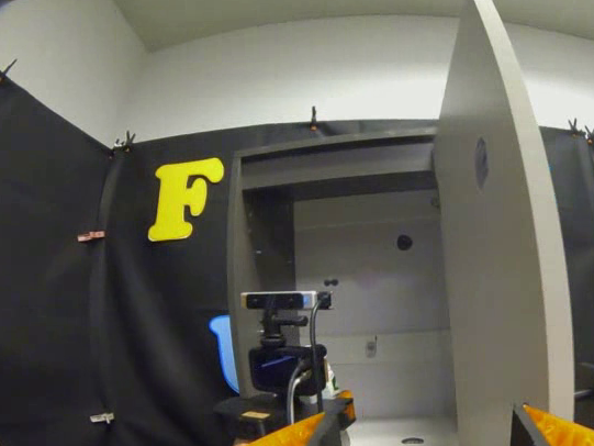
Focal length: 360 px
The spot at 321,225 — depth? 88.2 cm.
I need to know which is nearer the camera, the spot at 525,208 or the spot at 404,193. The spot at 525,208.
Measure how far the spot at 377,248 and the spot at 574,251 are from each other. 69.0 cm.
Estimate, in the real 3D scene, the distance from the spot at 525,208 to the spot at 404,193. 70.7 cm.
How long would a straight line from the spot at 321,225 to the spot at 204,71 be? 115.4 cm.
Compute the depth of the spot at 377,248 in camera coordinates. 82.3 cm.
In this picture, how far from the camera is the spot at 204,71? 150.1 cm.
